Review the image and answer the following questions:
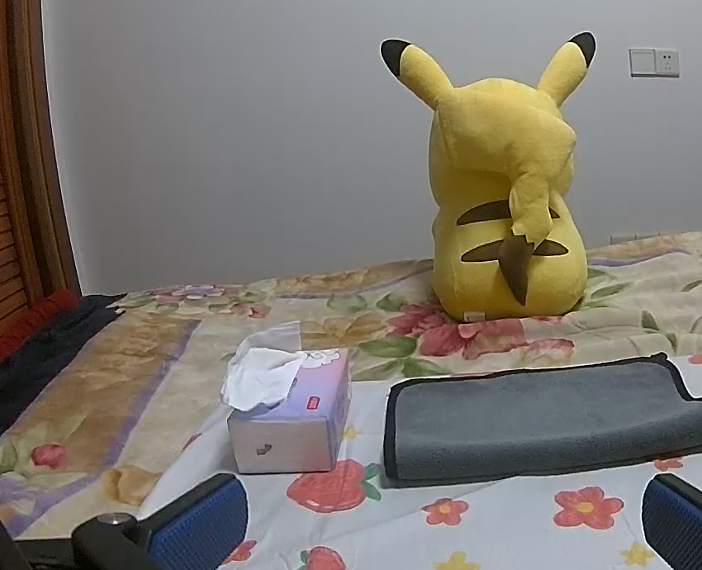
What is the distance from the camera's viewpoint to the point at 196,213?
1922 mm

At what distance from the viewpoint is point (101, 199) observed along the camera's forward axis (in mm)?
1935

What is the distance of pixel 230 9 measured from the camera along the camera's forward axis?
5.698ft

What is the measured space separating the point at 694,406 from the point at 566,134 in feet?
1.523

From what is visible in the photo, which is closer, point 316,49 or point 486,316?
point 486,316

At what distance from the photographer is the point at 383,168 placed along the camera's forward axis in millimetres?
1834

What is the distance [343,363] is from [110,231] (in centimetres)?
160.7

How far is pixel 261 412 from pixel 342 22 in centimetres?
150.7

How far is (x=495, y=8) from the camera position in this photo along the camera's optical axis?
167.5 cm

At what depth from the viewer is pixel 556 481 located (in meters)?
0.448

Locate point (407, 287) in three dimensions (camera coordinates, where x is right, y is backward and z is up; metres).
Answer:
(0.096, -1.048, -0.003)

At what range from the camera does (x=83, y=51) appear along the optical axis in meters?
1.800

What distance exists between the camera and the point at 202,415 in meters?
0.679

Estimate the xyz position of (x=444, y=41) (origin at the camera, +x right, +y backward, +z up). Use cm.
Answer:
(25.7, -172.0, 73.0)

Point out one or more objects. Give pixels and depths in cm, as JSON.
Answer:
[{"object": "yellow plush toy", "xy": [500, 195], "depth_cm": 84.3}, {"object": "white strawberry-print cloth", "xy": [527, 558], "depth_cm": 36.8}, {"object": "tissue box", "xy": [291, 410], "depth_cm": 51.1}, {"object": "black hem", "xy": [390, 433], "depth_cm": 52.5}]

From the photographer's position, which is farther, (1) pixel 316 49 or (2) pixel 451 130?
(1) pixel 316 49

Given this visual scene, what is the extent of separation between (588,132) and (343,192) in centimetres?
77.4

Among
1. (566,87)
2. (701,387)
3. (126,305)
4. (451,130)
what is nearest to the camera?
(701,387)
